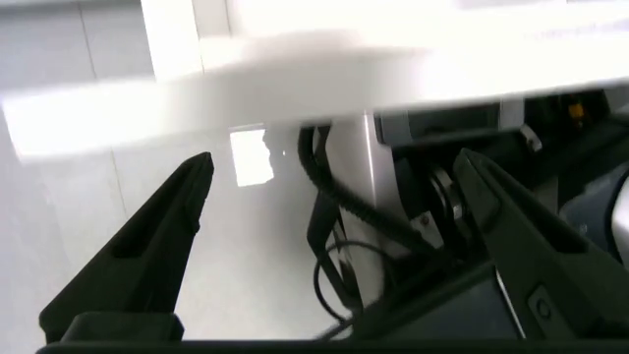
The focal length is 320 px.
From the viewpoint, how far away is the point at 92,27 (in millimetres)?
488

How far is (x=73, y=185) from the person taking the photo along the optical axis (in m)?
0.592

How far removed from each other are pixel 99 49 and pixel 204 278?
19.36 inches

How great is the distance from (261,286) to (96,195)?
15.06 inches

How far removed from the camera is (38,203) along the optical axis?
1.978 ft

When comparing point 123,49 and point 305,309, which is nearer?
point 123,49

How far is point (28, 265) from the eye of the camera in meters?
0.676

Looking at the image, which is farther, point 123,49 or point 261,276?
point 261,276

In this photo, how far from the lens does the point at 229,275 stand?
28.51 inches

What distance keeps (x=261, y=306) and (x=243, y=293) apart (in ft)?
0.167

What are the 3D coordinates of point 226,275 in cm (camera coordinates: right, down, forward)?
(-19.3, 21.5, 72.5)

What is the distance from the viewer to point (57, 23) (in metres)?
0.435

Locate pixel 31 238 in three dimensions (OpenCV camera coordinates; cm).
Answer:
(-56.7, 11.8, 64.9)

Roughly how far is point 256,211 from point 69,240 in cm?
38.8

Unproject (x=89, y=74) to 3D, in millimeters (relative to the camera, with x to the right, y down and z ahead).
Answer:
(-364, -174, 525)

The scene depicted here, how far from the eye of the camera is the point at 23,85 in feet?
1.697

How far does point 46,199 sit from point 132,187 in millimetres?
153

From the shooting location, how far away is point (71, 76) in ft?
1.700

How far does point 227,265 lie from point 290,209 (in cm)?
19.2

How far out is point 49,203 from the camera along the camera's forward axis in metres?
0.611
